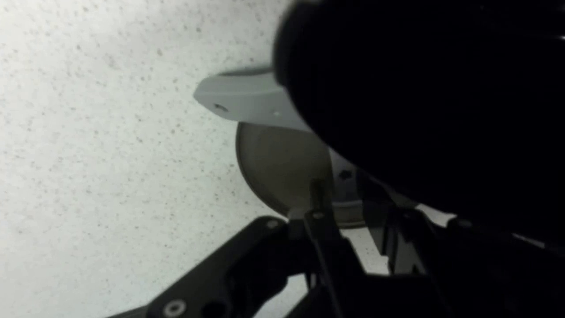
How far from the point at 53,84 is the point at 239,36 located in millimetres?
100

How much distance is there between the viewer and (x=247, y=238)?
0.11 m

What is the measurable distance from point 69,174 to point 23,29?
87 millimetres

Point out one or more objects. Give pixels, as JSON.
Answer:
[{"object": "pot", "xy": [419, 88]}]

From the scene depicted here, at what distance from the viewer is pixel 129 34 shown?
0.473 feet

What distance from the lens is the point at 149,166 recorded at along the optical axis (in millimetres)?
191

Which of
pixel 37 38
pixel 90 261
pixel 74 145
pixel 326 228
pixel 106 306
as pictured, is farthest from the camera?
pixel 106 306

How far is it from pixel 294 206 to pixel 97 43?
0.13 meters

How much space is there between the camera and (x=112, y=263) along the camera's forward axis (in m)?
0.26

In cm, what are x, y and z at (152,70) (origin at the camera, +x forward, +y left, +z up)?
(15.4, 6.2, 4.2)

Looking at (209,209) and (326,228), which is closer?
(326,228)

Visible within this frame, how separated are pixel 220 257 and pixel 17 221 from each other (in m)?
0.21

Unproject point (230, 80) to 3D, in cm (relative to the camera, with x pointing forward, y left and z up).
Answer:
(14.0, 2.3, 3.4)

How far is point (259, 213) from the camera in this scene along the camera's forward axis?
0.684ft

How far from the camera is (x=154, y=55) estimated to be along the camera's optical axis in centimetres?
14.9

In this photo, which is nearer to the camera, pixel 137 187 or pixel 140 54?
pixel 140 54

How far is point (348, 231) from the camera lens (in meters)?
0.21

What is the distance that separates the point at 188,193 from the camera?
7.97 inches
